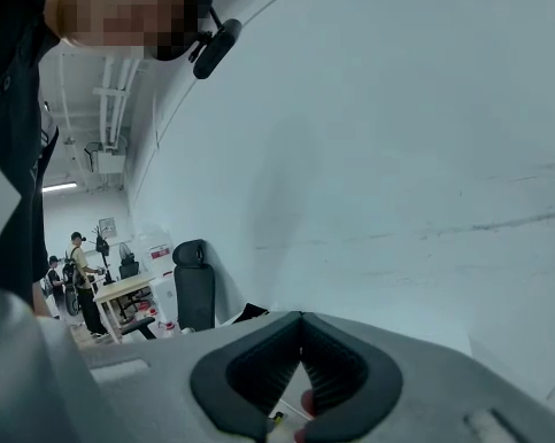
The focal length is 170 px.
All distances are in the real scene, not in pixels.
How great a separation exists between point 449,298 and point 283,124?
721 millimetres

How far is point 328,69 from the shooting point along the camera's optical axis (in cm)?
41.3

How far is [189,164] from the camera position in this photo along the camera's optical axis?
106.0cm

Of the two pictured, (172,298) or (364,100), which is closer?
(364,100)

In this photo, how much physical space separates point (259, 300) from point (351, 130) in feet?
2.569

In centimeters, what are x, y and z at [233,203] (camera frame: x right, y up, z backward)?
(-19.8, 8.1, -79.0)

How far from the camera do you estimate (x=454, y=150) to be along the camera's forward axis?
0.832 ft

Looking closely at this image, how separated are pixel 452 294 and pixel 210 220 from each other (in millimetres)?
1066

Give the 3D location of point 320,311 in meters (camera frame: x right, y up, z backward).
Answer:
(0.146, -0.326, -0.566)

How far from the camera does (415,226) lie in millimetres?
339

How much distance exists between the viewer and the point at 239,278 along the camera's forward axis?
0.867 m

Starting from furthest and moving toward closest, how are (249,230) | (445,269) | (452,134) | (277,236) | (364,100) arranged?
1. (249,230)
2. (277,236)
3. (364,100)
4. (445,269)
5. (452,134)

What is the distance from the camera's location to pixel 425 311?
1.085 ft

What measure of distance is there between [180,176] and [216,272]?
2.359 feet

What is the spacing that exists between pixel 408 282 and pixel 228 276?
85.8 centimetres

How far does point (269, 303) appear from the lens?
29.30 inches

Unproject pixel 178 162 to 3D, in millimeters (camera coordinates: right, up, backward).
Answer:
(-720, 426, -1178)

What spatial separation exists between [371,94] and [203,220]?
999mm

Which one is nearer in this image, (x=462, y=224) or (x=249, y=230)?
(x=462, y=224)

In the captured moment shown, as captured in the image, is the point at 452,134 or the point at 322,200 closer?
the point at 452,134

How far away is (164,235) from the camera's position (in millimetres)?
1585

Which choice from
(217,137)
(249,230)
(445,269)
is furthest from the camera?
(217,137)

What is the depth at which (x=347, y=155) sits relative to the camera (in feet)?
1.405
